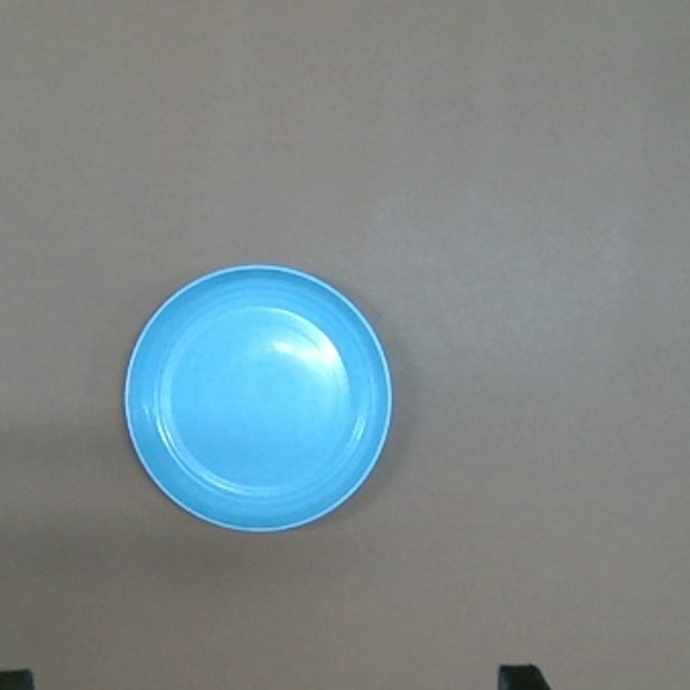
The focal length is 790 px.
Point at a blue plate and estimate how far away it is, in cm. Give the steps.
Location: (258, 400)
Edge pixels: (124, 398), (392, 398)
Span in the image = 392 − 124 = 268 px
True span ≈ 19.9 cm
Distance from the camera = focal length × true span / span in the image = 790 × 19.9 / 268 = 58.7 cm
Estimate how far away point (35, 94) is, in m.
0.595
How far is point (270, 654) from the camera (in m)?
0.613
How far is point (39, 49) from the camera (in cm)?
59.4
